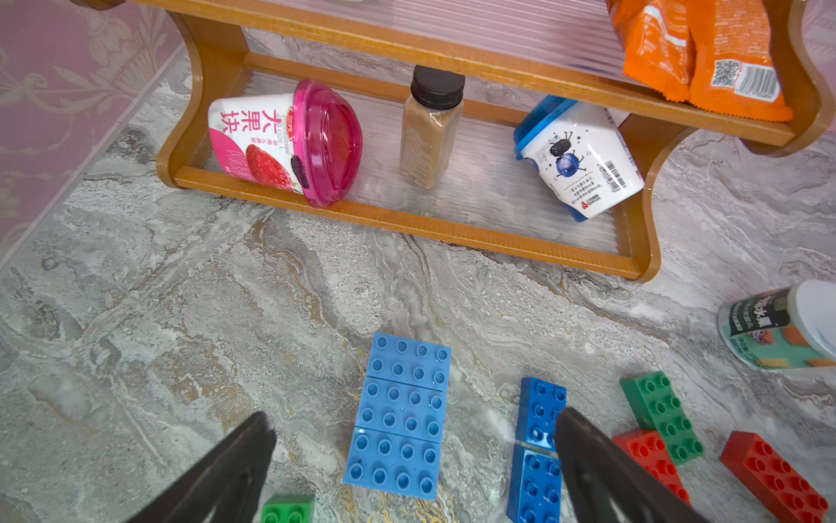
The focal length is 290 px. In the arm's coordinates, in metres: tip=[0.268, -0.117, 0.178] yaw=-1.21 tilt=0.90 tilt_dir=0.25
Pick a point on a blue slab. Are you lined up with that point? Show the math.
Blue slab: pixel (402, 416)
Where the gripper would land if it went straight down: (391, 410)
Gap right in the picture ~ 0.008 m
Gap up in the picture ~ -0.004 m
Picture right, in the arm's axes = (cos(yaw), sin(yaw)) = (cos(-1.21), sin(-1.21)) = (0.353, -0.936)
Picture up, in the arm's axes = (-sin(yaw), cos(yaw)) = (0.936, 0.353)
Move = gap right * picture right + gap up * picture up = 0.008 * (0.353, -0.936) + (-0.004) * (0.936, 0.353) = (-0.001, -0.009) m
Target = tip + move = (0.268, -0.117) + (-0.001, -0.009) = (0.267, -0.126) m
Length of the move = sqrt((-0.001)**2 + (-0.009)**2) = 0.009 m
Lined up (within 0.02 m)? 0.009 < 0.02, so yes
